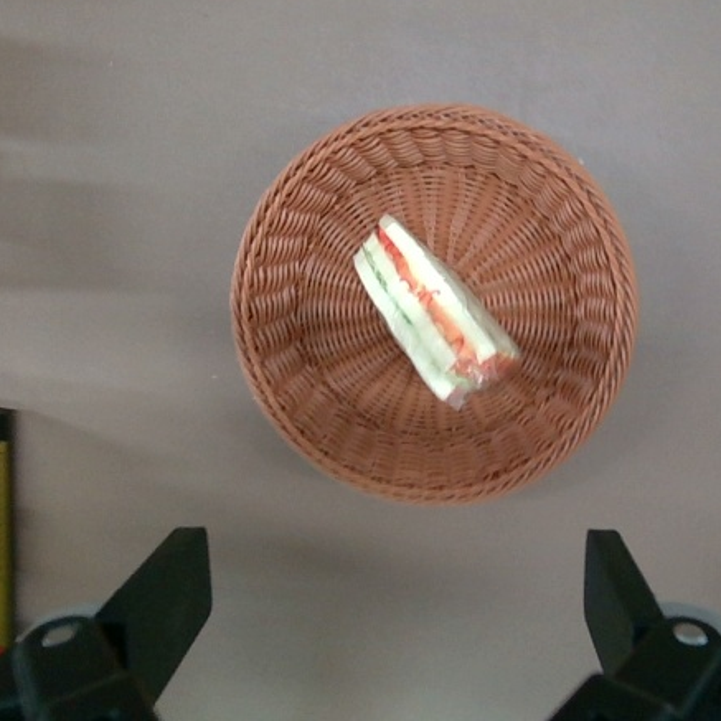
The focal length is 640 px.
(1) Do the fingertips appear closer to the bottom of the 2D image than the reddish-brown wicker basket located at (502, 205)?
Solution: Yes.
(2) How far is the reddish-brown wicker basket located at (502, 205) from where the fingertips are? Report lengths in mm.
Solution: 355 millimeters.
